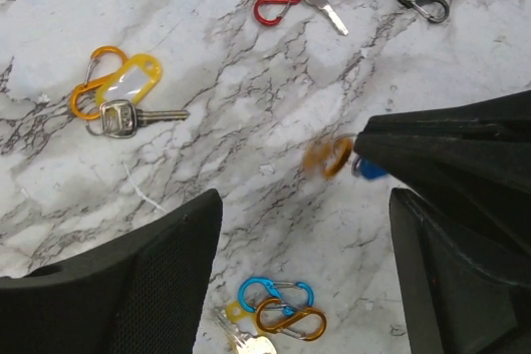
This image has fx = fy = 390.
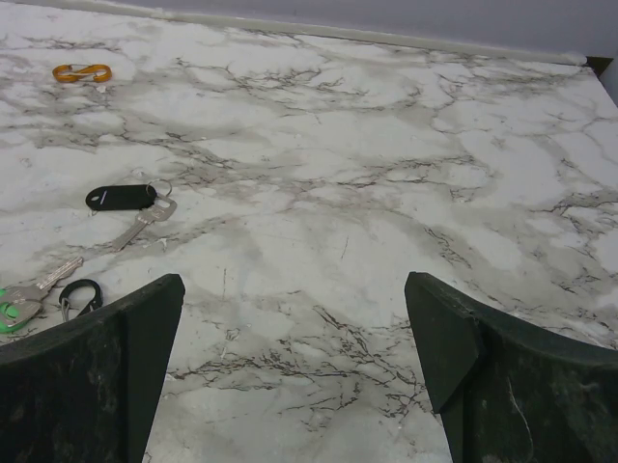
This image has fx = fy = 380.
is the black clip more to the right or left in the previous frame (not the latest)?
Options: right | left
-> right
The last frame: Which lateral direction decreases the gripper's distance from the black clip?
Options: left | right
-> left
